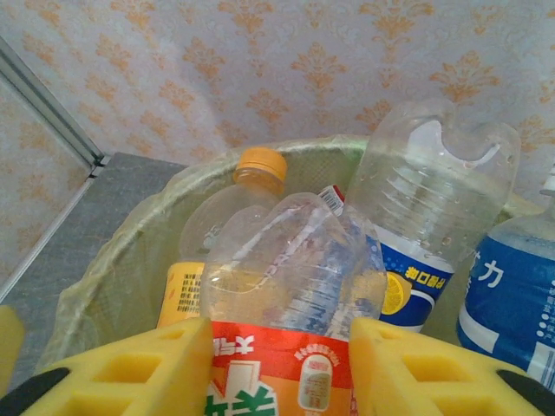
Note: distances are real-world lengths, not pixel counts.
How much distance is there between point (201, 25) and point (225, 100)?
0.100 metres

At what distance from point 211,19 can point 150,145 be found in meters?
0.316

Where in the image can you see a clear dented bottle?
(434,178)

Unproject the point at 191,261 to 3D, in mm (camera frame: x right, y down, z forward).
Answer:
(-42, 26, 159)

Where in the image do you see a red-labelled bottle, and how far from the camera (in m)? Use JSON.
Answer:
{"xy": [286, 260], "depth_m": 0.107}

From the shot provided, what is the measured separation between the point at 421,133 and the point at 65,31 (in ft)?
1.645

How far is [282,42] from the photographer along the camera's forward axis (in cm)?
34.9

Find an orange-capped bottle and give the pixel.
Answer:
(217, 226)

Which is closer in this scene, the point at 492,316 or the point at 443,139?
the point at 492,316

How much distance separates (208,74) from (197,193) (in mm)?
260

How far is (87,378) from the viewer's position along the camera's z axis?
6.1 centimetres

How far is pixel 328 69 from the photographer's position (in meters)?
0.357

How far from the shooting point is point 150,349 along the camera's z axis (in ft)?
0.233

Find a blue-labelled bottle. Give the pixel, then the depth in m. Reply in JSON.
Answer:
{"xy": [512, 295], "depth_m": 0.114}

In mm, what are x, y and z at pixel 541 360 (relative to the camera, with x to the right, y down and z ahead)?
(80, 48, 103)

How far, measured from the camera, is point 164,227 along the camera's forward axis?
0.209m

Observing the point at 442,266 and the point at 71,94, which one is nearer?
the point at 442,266

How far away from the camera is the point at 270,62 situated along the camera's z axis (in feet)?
1.231

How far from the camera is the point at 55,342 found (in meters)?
0.174

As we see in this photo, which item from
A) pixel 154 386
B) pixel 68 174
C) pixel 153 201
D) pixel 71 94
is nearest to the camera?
pixel 154 386

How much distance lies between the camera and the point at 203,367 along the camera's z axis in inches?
3.24
